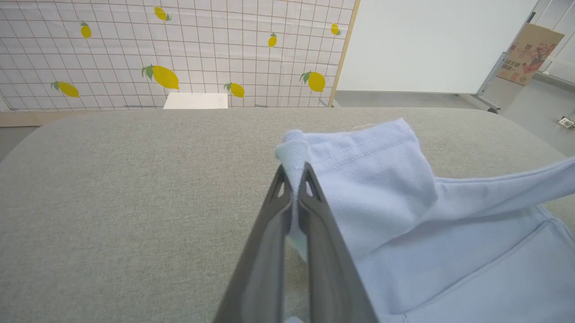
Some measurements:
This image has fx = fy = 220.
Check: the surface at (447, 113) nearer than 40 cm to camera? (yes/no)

No.

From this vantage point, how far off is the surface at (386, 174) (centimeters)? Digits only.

13.8

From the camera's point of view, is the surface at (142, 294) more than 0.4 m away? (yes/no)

No.

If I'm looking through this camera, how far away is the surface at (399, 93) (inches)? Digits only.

52.0

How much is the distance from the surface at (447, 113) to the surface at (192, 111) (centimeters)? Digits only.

58.3

